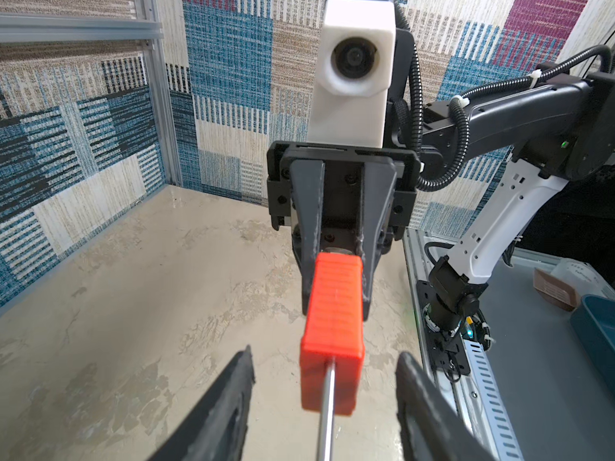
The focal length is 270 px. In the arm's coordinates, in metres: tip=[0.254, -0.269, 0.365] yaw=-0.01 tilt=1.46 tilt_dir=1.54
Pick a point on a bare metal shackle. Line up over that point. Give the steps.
Bare metal shackle: pixel (326, 409)
Spot straight below the gripper: (322, 368)
Offset right in the image ≈ 0.000 m
Offset up in the image ≈ -0.016 m
Image right, in the arm's axes = (cos(yaw), sin(yaw)) = (cos(-0.01), sin(-0.01)) = (1.000, -0.010)
Image up, in the arm's axes = (-sin(yaw), cos(yaw)) = (0.010, 1.000)
Move = offset right * image right + offset up * image up = 0.000 * (1.000, -0.010) + (-0.016) * (0.010, 1.000) = (0.000, -0.016) m
Goal = tip + move = (0.254, -0.269) + (0.000, -0.016) = (0.254, -0.285) m
Distance to move = sqrt(0.000^2 + (-0.016)^2) = 0.016 m
Lined up before the move (within 0.02 m)? 0.016 < 0.02, so yes
